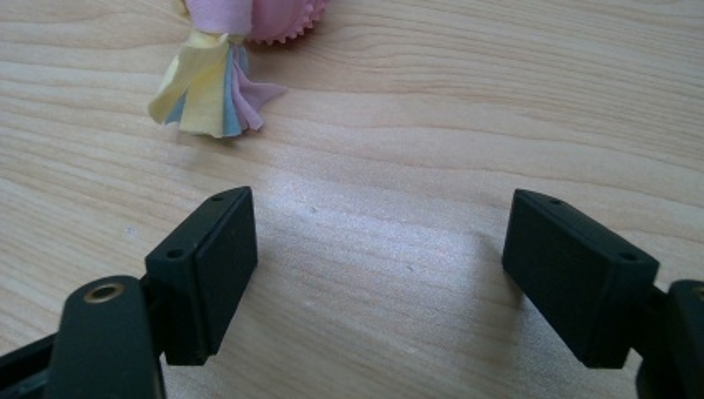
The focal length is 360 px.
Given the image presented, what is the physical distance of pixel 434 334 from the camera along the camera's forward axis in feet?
0.308

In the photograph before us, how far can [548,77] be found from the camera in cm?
13.9

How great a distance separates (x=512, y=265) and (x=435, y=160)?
1.62 inches

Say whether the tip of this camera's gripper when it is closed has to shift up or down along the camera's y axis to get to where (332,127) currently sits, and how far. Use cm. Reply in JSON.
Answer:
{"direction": "up", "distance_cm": 3.2}

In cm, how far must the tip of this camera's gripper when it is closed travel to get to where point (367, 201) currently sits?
0.7

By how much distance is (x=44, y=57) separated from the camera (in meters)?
0.142

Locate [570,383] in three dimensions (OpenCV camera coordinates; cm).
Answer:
(5.4, 4.5, 8.8)

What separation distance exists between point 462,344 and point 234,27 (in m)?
0.109

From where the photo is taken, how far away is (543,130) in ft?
0.415

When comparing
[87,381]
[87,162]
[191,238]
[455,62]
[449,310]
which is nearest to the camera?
[87,381]

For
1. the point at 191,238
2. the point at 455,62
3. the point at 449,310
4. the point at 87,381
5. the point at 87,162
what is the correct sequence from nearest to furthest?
the point at 87,381, the point at 191,238, the point at 449,310, the point at 87,162, the point at 455,62

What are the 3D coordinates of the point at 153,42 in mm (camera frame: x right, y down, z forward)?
(-81, -64, 147)

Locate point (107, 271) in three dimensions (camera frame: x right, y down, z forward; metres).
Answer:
(-0.069, 0.021, 0.102)

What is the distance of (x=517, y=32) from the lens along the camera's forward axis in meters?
0.151

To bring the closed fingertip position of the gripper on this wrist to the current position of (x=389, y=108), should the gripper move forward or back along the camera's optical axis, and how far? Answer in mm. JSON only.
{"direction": "forward", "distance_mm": 18}

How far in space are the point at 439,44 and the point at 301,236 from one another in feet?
0.325

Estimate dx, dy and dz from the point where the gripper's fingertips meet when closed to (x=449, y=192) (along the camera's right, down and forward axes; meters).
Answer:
(0.022, -0.009, 0.002)

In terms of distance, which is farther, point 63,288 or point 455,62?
point 455,62

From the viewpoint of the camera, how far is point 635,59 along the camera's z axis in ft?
0.472

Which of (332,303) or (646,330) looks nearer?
(646,330)

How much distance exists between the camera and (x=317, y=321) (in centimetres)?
9.5

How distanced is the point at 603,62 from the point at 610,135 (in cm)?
3.8

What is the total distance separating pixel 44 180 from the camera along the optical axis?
0.116m

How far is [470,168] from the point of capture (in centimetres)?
11.9

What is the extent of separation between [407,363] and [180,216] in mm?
78

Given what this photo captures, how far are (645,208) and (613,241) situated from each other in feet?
0.212
